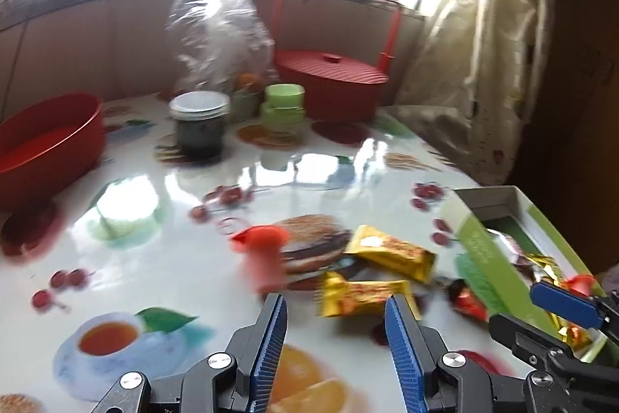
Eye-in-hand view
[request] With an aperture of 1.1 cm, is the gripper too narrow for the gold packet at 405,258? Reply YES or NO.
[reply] YES.
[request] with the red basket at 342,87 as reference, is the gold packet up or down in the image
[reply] down
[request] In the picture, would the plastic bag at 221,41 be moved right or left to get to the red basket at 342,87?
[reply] right
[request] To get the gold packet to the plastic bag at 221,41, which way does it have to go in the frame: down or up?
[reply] up
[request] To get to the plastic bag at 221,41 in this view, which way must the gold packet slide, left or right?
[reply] left
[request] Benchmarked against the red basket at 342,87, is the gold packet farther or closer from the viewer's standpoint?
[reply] closer
